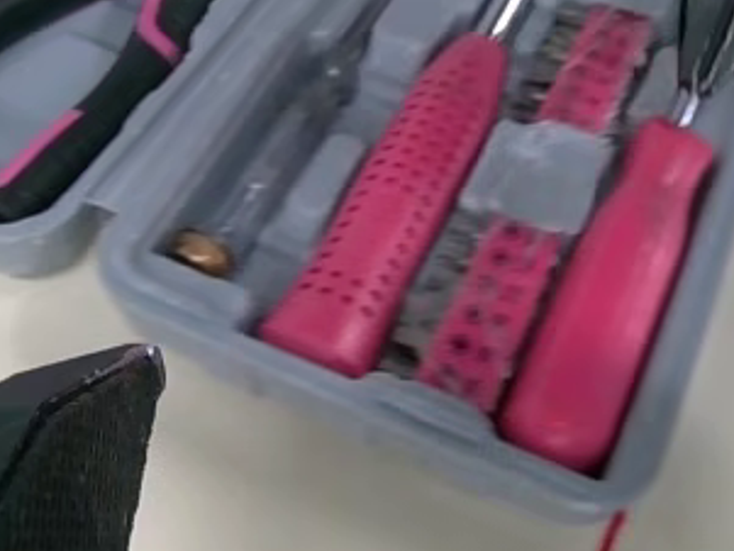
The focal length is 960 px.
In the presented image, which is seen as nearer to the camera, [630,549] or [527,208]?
[630,549]

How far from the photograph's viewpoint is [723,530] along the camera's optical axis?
197 mm

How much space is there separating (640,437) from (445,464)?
0.040 metres

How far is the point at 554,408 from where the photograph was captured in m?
0.189

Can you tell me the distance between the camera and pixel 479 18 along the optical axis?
0.259 m

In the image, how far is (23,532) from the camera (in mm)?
68

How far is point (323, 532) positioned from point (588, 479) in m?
0.053

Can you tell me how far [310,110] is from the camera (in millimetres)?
235

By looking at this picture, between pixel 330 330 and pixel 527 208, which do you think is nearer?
pixel 330 330

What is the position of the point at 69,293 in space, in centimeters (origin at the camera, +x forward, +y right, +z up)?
(21.5, -6.5, -0.4)

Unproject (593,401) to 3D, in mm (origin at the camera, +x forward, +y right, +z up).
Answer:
(191, 45, -25)

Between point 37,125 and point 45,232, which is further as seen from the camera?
point 37,125

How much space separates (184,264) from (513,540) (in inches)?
3.51

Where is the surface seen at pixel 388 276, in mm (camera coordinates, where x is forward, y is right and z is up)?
(206, 5, 0)

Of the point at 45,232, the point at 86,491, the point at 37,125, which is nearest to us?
the point at 86,491

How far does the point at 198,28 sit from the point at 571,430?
0.441ft

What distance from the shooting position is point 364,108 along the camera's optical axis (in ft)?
0.784

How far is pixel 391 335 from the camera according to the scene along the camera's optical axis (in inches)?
8.00

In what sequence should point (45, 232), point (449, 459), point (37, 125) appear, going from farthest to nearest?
point (37, 125) → point (45, 232) → point (449, 459)

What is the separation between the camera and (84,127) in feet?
0.718

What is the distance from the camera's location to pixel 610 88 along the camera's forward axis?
0.240 m

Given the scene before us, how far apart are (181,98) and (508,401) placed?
0.335ft
